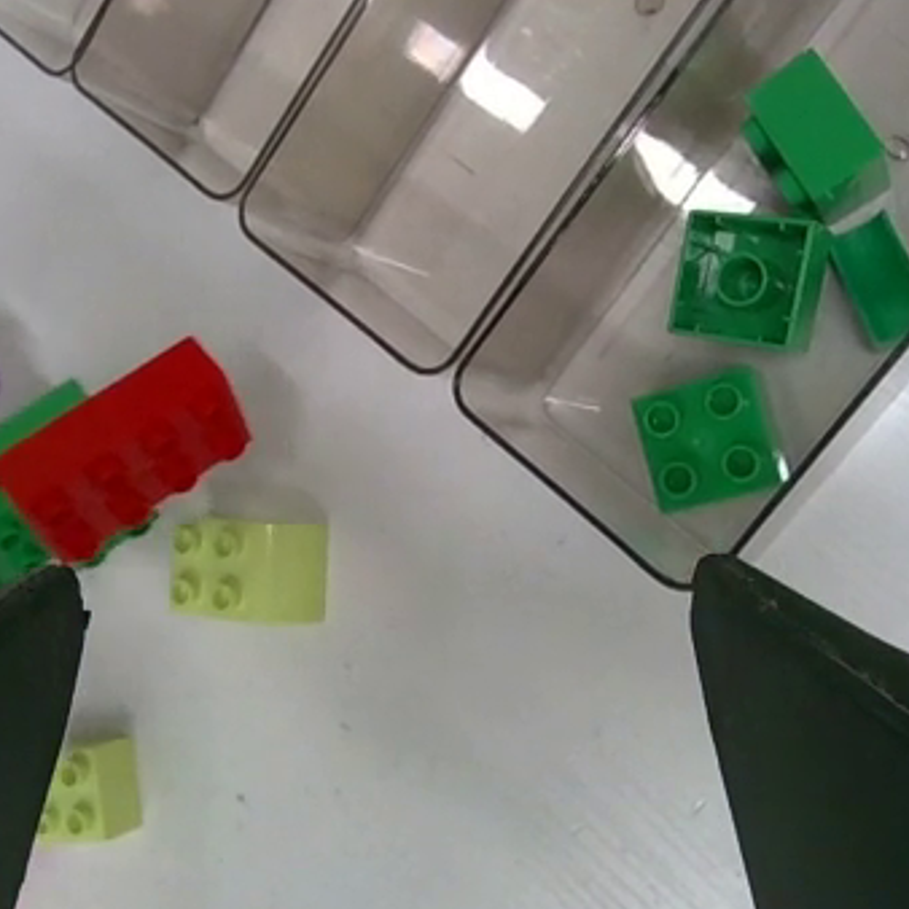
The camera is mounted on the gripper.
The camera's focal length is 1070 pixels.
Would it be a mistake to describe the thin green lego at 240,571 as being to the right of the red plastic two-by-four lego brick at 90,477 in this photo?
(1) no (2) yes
(1)
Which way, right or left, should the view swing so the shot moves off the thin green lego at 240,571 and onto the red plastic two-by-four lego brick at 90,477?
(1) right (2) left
(2)
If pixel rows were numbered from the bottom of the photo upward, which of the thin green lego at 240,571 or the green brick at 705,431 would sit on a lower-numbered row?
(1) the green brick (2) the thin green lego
(2)
